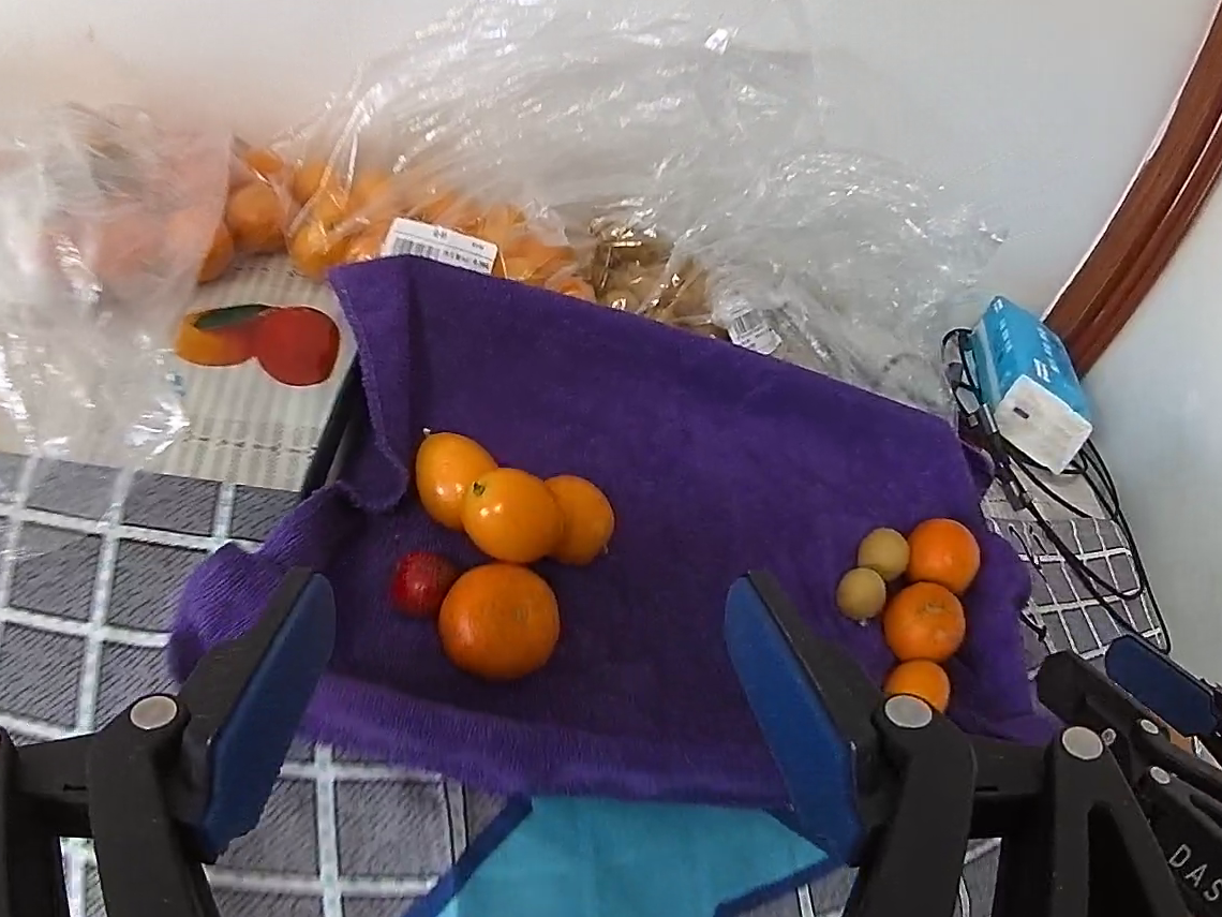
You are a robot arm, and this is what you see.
Moving the small red fruit at pixel (425, 579) over to the blue star at pixel (645, 889) requires a horizontal shift in the frame to the right.
Toward the orange at pixel (496, 623), the blue star at pixel (645, 889) must move in the image in this vertical direction: up.
The small red fruit at pixel (425, 579) is placed, relative to the purple towel at pixel (729, 458), to the left in this shot.
